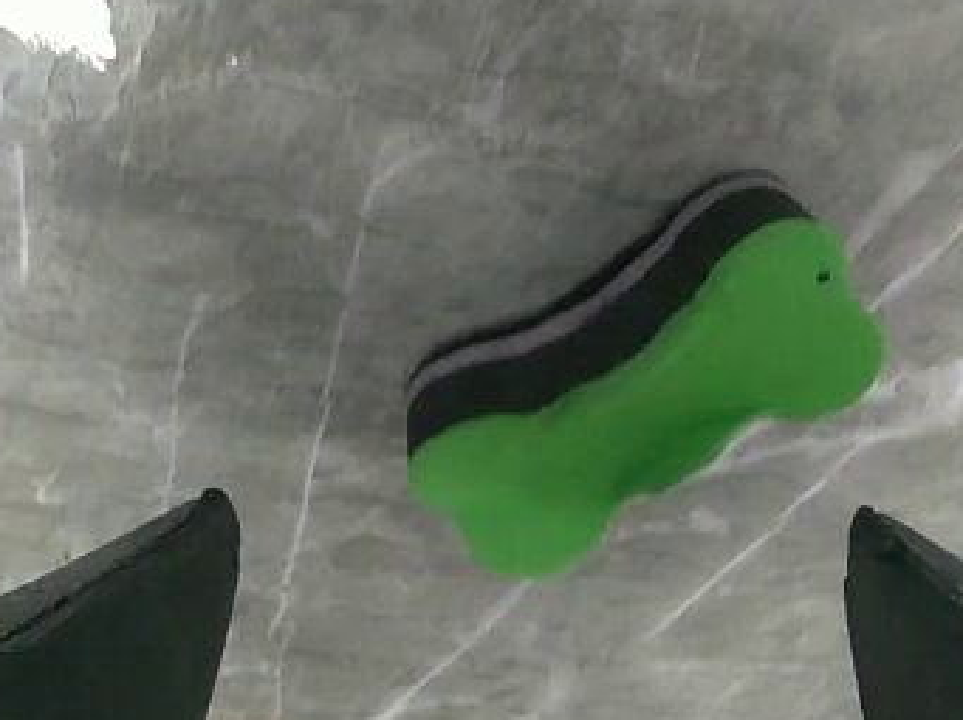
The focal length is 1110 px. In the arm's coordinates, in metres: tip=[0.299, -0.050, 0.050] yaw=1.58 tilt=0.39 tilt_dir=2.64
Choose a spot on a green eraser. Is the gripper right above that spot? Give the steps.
Green eraser: at (721, 323)
Where the gripper would land: (518, 446)
Error right in the picture ≈ 0.030 m
Error up in the picture ≈ 0.019 m
Picture right, in the arm's axes = (cos(yaw), sin(yaw)) = (cos(1.58), sin(1.58)) = (-0.009, 1.000)
Picture up, in the arm's axes = (-sin(yaw), cos(yaw)) = (-1.000, -0.009)
Move = error right · picture right + error up · picture up = 0.030 · (-0.009, 1.000) + 0.019 · (-1.000, -0.009) = (-0.019, 0.030) m
Target = tip + move = (0.299, -0.050) + (-0.019, 0.030) = (0.280, -0.020) m
Distance to move = √((-0.019)² + 0.030²) = 0.036 m
Lined up (within 0.02 m)? 0.036 ≥ 0.02, so no
